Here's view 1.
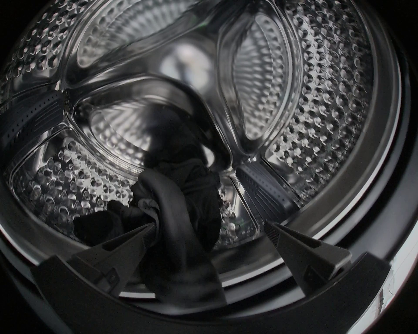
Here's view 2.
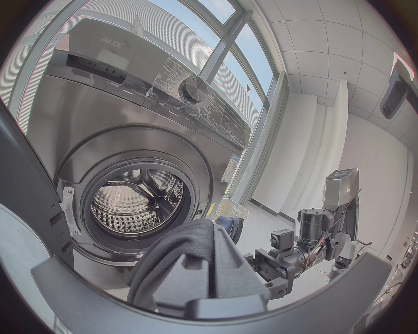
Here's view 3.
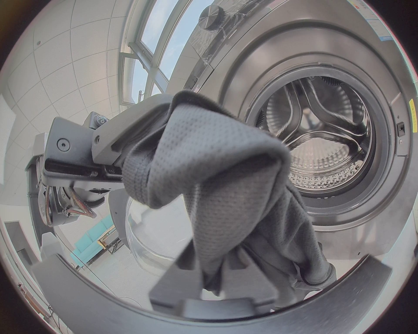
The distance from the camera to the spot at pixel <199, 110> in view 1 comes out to 7 inches.
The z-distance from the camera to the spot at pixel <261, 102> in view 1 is 9 inches.
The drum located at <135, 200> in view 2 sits 20 inches from the camera.
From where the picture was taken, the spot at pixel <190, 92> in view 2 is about 8 inches away.
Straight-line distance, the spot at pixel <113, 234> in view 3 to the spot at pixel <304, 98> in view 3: 134 inches.
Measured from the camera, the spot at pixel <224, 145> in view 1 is 9 inches away.
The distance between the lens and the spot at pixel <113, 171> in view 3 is 3 inches.
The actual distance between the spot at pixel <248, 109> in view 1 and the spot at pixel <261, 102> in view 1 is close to 2 inches.
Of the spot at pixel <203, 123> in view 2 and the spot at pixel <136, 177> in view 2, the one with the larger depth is the spot at pixel <136, 177> in view 2.
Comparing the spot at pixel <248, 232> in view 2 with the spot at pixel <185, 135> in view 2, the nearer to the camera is the spot at pixel <185, 135> in view 2.
